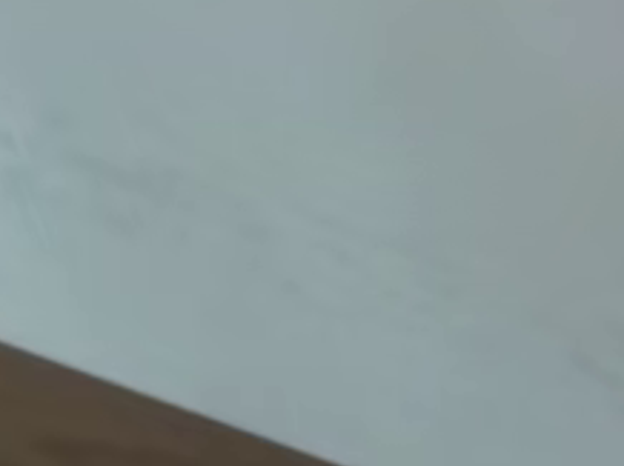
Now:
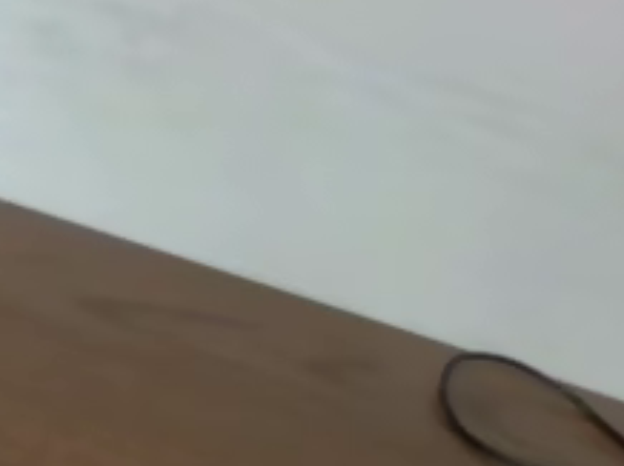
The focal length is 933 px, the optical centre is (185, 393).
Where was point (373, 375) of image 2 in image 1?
out of view
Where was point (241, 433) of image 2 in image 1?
out of view
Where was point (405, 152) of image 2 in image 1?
[355, 307]
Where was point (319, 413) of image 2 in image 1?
out of view
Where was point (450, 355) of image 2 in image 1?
out of view
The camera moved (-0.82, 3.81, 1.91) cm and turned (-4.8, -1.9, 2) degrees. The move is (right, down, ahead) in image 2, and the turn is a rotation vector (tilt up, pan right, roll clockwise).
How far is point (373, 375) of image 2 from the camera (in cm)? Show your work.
In image 1: out of view, so can't triangulate
Estimated depth ≈ 55.3 cm
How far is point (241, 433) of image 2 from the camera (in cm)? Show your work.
In image 1: out of view, so can't triangulate
Estimated depth ≈ 46.3 cm
